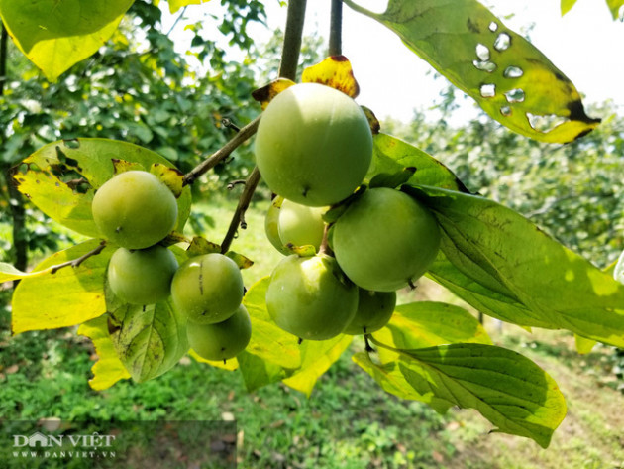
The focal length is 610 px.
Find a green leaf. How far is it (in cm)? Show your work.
Location: (80, 178)
Opposite edges: (15, 180), (189, 188)
Size in pixels = √((189 − 15)² + (188 − 180)²) = 174 px
Real size ≈ 10.0 cm
Distance from the camera = focal length × real size ÷ size in pixels = 610 × 10.0 ÷ 174 = 35.1 cm
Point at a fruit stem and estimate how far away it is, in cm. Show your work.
Location: (241, 209)
Opposite edges: (222, 253), (257, 167)
Size in pixels = √((257 − 222)² + (253 − 167)²) = 93 px
Real size ≈ 5.0 cm
Distance from the camera = focal length × real size ÷ size in pixels = 610 × 5.0 ÷ 93 = 32.8 cm
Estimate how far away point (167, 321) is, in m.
0.362
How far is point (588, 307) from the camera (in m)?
0.242
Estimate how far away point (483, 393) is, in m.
0.337
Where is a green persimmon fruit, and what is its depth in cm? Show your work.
Location: (313, 145)
Opposite edges: (302, 83), (323, 205)
Size in pixels = √((323 − 302)² + (205 − 83)²) = 124 px
Real size ≈ 5.1 cm
Distance from the camera = focal length × real size ÷ size in pixels = 610 × 5.1 ÷ 124 = 25.1 cm
